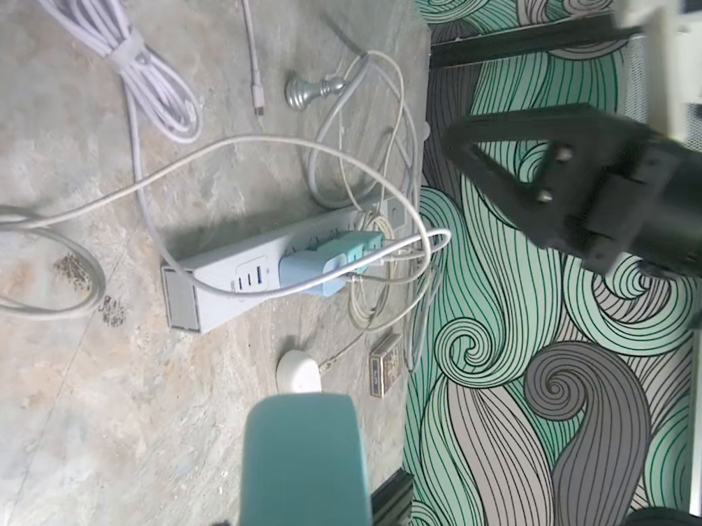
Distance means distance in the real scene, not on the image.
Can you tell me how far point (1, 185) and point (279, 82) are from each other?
265 mm

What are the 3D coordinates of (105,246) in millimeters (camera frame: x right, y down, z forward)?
(-147, -9, 266)

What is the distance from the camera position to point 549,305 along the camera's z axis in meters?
0.811

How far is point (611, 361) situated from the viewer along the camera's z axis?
2.535ft

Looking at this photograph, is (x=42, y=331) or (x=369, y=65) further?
(x=369, y=65)

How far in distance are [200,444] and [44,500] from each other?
123mm

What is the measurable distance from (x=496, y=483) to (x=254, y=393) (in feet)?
1.908

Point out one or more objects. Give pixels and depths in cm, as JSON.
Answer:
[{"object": "case", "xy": [301, 485], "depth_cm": 8.8}]

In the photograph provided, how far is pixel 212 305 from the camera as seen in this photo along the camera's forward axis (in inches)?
12.17

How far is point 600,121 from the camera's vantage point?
248mm

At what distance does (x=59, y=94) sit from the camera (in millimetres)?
237

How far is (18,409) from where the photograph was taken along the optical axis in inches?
8.76

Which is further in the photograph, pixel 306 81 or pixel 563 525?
pixel 563 525

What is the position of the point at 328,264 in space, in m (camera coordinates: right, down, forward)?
(-0.020, 0.002, 0.372)

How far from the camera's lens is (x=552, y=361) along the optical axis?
80.4 cm

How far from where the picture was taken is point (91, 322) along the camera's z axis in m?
0.260

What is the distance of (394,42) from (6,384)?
62.7 cm

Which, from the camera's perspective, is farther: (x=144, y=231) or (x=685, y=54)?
(x=144, y=231)
